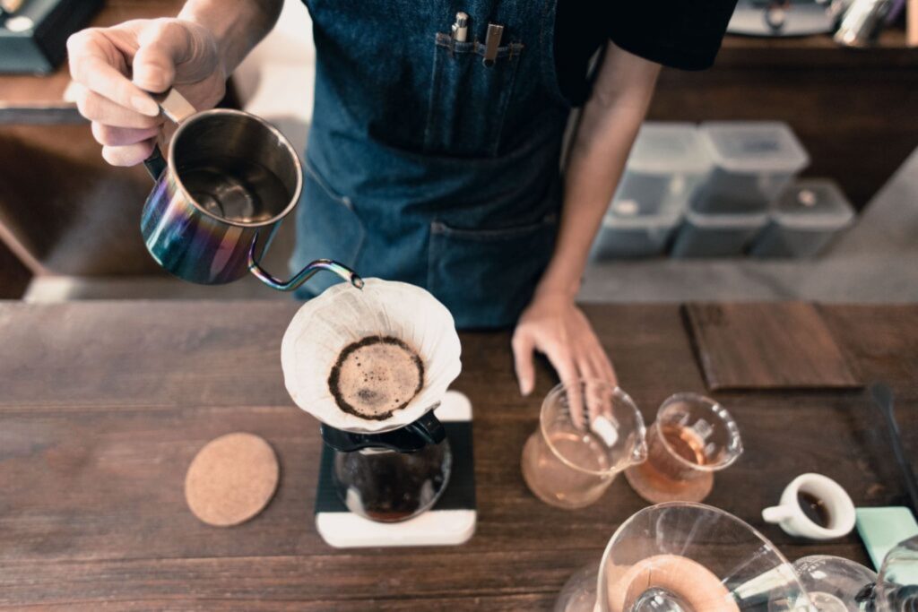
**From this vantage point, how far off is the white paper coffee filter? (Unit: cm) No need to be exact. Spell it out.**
forty-seven centimetres

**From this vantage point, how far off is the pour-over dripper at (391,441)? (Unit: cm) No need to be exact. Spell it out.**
forty-three centimetres

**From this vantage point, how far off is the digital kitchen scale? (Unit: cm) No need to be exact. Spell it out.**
fifty-one centimetres

